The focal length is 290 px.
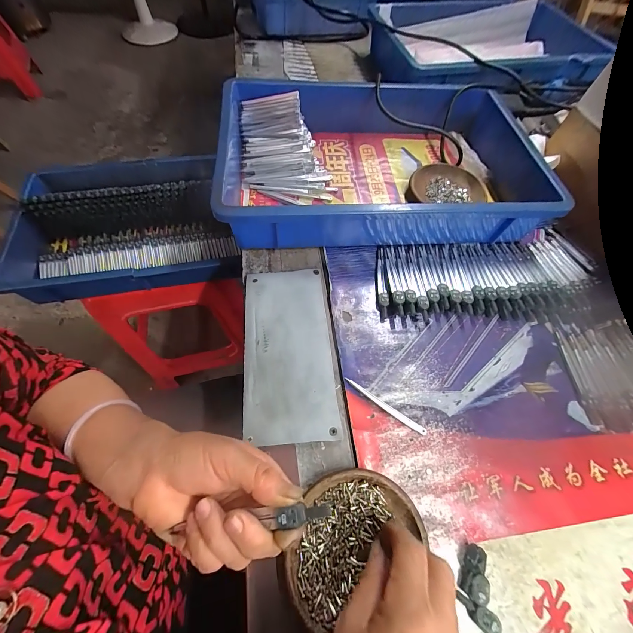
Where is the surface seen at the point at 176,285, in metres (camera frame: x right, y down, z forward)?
(-0.266, -0.059, 0.546)

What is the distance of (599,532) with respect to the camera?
26.0 cm

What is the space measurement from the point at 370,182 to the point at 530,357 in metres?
0.332

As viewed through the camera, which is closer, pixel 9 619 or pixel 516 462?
pixel 9 619

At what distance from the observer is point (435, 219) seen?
354mm

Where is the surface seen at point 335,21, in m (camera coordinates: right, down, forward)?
(0.041, -0.646, 0.629)

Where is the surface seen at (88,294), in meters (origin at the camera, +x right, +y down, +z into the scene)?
(-0.402, -0.039, 0.506)

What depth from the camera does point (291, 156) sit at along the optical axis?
42.9 cm

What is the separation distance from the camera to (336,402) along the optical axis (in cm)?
29.5

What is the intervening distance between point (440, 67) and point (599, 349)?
50.0 centimetres

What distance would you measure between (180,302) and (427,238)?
19.00 inches

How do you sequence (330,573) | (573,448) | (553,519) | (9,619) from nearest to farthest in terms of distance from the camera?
(9,619) → (330,573) → (553,519) → (573,448)

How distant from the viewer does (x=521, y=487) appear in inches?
10.74

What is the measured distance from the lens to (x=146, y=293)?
547 millimetres

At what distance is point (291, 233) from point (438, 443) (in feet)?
0.928

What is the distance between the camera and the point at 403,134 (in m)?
0.513

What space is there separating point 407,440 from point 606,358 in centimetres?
26.3

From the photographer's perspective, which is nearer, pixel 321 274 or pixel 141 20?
pixel 321 274

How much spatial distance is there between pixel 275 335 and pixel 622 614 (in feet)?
1.250

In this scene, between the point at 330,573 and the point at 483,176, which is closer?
the point at 330,573

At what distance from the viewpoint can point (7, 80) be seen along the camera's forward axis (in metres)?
1.347

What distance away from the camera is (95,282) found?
46.9cm

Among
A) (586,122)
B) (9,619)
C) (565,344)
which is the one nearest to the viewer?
(9,619)
